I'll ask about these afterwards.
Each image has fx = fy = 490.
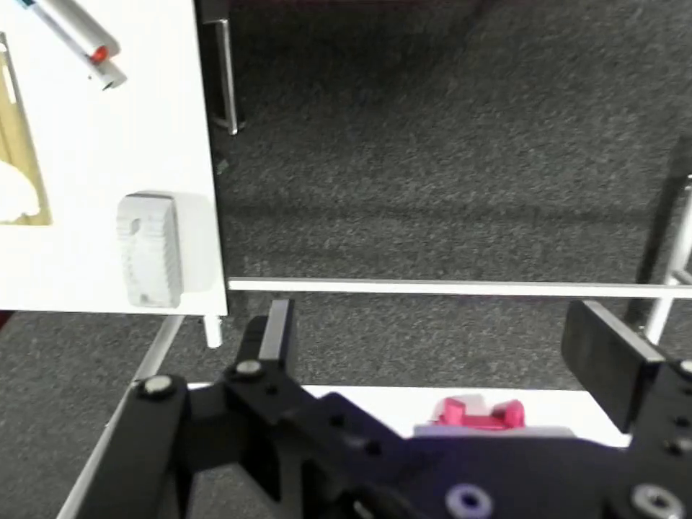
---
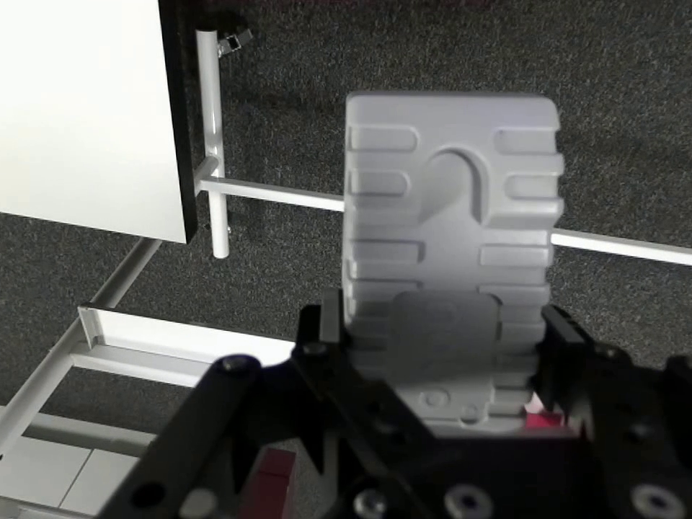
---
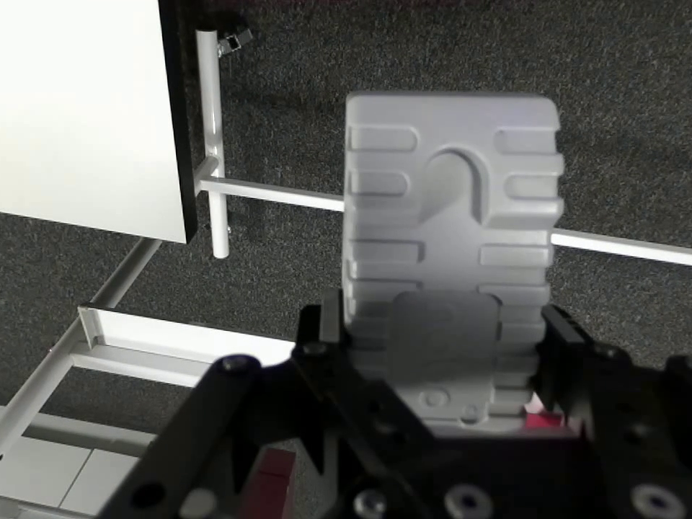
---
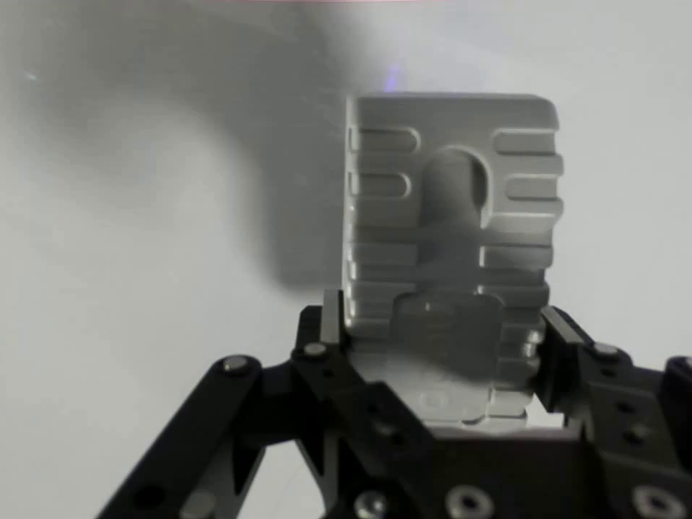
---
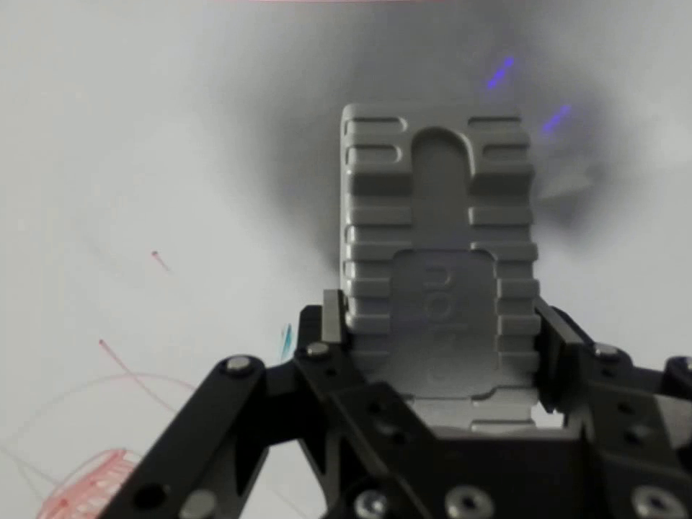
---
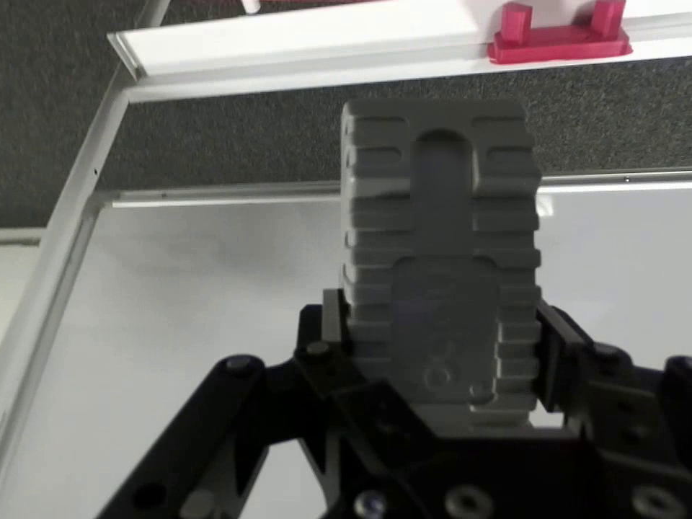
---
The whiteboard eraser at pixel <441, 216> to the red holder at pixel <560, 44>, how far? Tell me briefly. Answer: Roughly 0.52m.
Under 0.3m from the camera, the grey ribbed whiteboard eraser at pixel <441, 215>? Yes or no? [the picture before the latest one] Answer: Yes.
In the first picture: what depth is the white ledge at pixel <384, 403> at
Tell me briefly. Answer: Depth: 0.79m.
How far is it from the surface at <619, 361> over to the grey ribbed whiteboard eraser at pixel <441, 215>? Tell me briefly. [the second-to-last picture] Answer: Approximately 0.06m.
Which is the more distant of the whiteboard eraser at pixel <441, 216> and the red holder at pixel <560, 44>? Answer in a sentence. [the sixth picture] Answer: The red holder is more distant.
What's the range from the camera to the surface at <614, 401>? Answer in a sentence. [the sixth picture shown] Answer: I'd say 0.10m.
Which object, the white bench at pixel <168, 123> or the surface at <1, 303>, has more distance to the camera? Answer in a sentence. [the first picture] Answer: It's the surface at <1, 303>.
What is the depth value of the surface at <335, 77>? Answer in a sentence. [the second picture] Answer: I'd estimate 1.06m.
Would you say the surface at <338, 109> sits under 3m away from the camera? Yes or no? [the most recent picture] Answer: Yes.
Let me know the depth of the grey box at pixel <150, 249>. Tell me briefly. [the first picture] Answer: 0.53m from the camera.
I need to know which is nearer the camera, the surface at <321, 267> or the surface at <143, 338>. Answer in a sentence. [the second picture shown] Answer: The surface at <143, 338> is closer.
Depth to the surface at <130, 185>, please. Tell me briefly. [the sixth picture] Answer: Looks like 2.14m.
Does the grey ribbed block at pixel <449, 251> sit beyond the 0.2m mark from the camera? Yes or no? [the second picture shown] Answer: No.
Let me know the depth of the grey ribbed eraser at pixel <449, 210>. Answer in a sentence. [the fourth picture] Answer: I'd estimate 0.13m.
